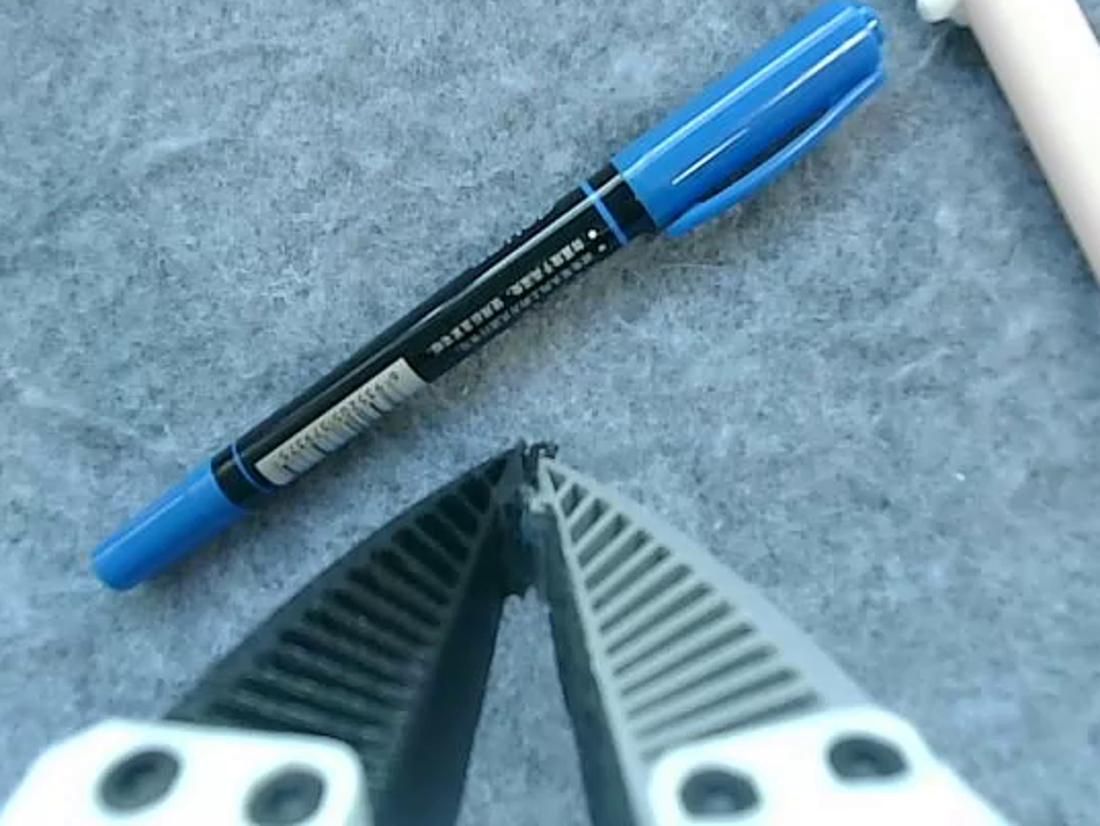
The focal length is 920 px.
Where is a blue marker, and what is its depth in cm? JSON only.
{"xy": [517, 281], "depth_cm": 13.3}
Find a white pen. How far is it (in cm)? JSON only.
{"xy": [1068, 89], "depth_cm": 12.6}
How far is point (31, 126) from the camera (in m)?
0.160
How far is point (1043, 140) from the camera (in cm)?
12.9
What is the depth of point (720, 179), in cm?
12.9
